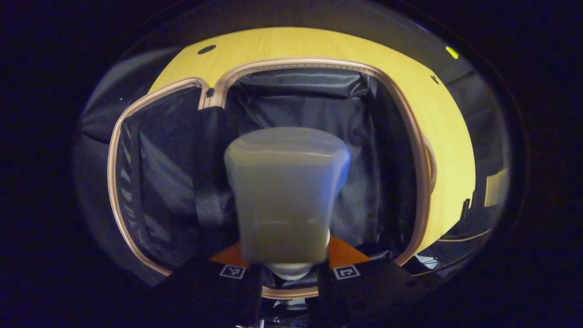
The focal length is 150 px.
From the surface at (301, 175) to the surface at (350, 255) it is 70 mm.
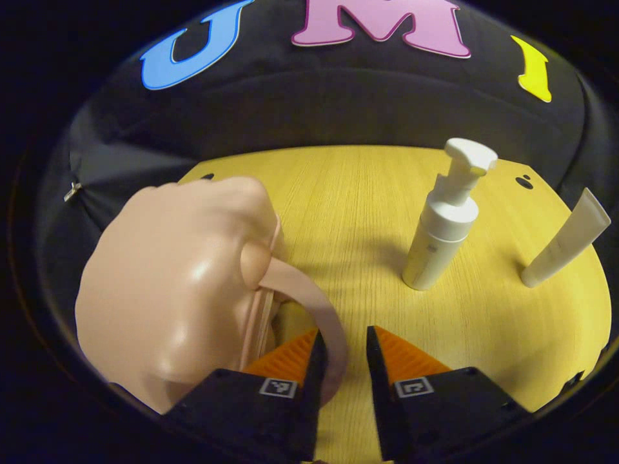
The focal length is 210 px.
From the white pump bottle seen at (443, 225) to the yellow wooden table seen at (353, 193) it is 244 mm.
